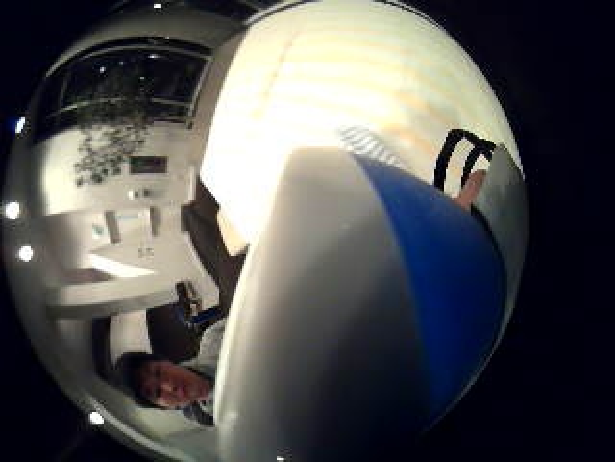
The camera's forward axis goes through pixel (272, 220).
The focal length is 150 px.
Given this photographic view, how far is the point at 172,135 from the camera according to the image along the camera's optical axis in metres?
2.030

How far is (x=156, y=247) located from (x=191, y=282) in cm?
127.3

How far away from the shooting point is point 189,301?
6.710ft

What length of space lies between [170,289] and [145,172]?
2.139 meters

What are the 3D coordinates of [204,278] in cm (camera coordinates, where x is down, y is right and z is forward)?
(109.8, -129.9, 257.3)

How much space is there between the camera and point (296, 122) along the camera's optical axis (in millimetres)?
302

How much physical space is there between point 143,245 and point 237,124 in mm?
3652

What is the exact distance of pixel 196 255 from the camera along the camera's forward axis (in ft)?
9.604

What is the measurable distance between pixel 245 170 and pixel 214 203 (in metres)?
1.936

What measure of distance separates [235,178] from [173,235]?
358.0 cm

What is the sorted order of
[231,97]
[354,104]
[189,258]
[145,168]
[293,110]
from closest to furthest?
[354,104]
[293,110]
[231,97]
[145,168]
[189,258]

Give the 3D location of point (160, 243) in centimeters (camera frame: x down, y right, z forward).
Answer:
(52.6, -257.9, 288.0)

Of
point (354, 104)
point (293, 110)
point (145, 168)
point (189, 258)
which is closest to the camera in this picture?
point (354, 104)

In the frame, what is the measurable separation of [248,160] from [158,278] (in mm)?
2999

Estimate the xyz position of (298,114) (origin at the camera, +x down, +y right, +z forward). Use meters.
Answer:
(-0.247, 0.060, 0.296)

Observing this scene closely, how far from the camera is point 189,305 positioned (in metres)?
2.044

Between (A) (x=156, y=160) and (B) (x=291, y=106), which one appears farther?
(A) (x=156, y=160)

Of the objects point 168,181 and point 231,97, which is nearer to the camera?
point 231,97

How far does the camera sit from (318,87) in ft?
0.816

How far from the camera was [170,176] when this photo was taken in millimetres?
2387

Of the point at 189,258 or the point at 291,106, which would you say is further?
the point at 189,258

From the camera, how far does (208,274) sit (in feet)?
8.649

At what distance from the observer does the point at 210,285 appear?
2.477 metres
